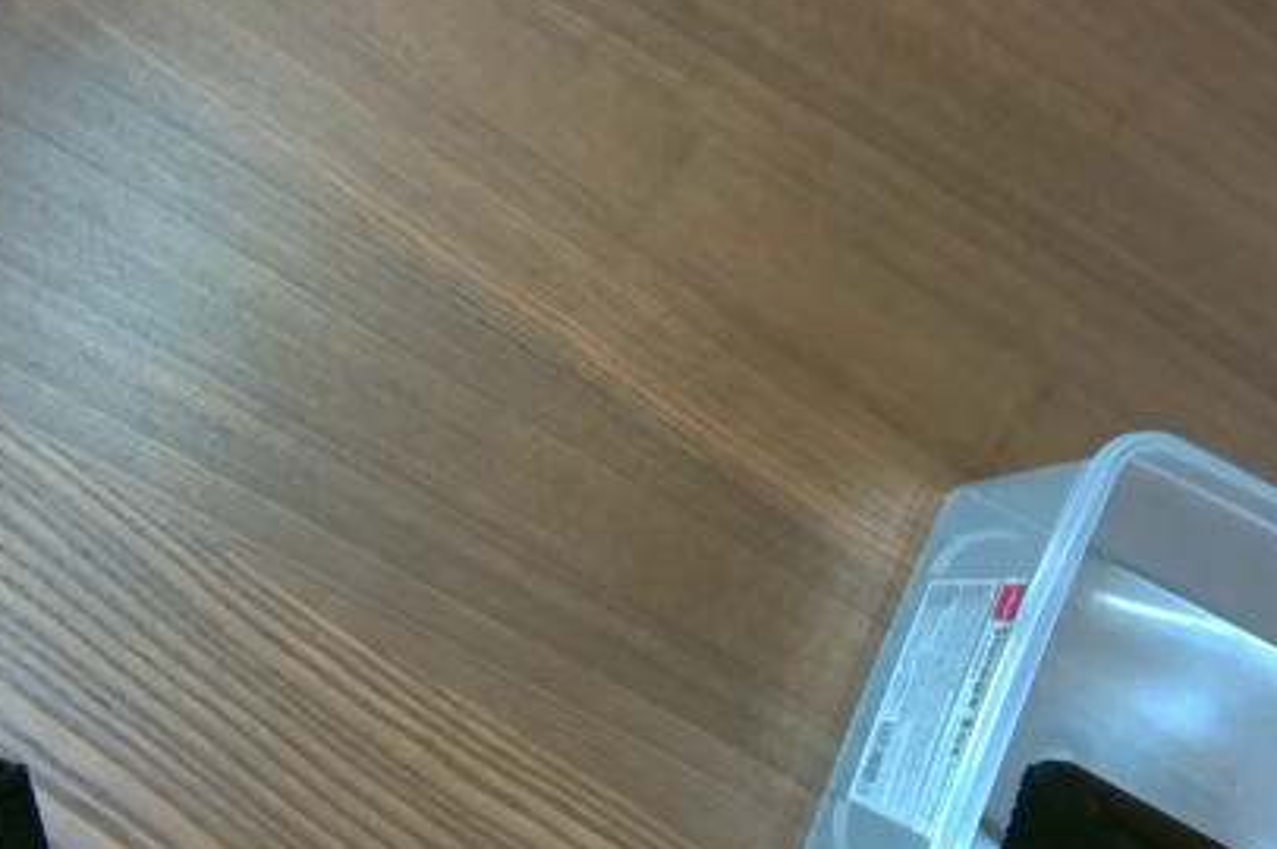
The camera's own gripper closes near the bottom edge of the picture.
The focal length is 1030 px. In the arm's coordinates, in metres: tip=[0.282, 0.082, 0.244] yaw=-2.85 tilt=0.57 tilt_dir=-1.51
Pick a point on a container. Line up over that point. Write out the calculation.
Container: pixel (1165, 633)
Where the gripper would land: (419, 619)
Offset right in the image ≈ 0.286 m
Offset up in the image ≈ -0.006 m
Image right, in the arm's axes = (cos(yaw), sin(yaw)) = (cos(-2.85), sin(-2.85)) = (-0.958, -0.287)
Image up, in the arm's axes = (-sin(yaw), cos(yaw)) = (0.287, -0.958)
Move = offset right × image right + offset up × image up = 0.286 × (-0.958, -0.287) + (-0.006) × (0.287, -0.958) = (-0.276, -0.076) m
Goal = tip + move = (0.282, 0.082) + (-0.276, -0.076) = (0.006, 0.006) m
Distance to move = √((-0.276)² + (-0.076)²) = 0.286 m
Lined up before the move (within 0.02 m)? 0.286 ≥ 0.02, so no
